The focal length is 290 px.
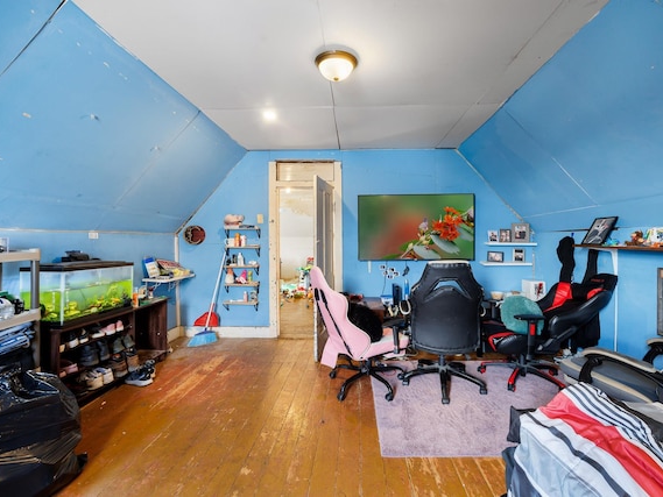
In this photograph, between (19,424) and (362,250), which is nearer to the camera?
(19,424)

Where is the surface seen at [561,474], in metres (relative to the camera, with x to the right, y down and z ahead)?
(0.64, 0.62, 0.76)

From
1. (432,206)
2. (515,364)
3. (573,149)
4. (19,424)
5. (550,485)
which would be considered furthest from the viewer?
(432,206)

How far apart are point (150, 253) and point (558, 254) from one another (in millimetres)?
4864

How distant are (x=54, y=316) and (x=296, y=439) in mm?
2130

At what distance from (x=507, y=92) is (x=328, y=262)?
2.49 metres

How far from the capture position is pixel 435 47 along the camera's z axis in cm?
187

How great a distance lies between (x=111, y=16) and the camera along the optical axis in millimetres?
1689

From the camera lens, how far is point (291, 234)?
26.8 ft

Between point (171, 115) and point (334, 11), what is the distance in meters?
1.77

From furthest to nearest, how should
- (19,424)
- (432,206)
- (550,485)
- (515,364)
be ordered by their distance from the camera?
(432,206)
(515,364)
(19,424)
(550,485)

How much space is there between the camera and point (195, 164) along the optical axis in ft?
11.0

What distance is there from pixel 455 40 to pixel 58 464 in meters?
3.35

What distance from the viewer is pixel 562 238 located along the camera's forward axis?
3115mm

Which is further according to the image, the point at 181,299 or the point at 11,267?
the point at 181,299

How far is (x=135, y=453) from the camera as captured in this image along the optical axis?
1.90 meters

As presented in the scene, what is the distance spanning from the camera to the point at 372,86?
2.37 m

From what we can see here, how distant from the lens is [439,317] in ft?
7.72

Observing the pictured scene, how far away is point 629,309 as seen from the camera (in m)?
2.37

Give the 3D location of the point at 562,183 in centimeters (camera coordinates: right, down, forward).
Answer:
(222, -63, 262)

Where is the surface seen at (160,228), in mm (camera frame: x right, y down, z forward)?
(-2202, -257, 3835)

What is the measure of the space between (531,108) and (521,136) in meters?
0.36

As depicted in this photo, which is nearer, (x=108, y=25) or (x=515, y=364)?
(x=108, y=25)
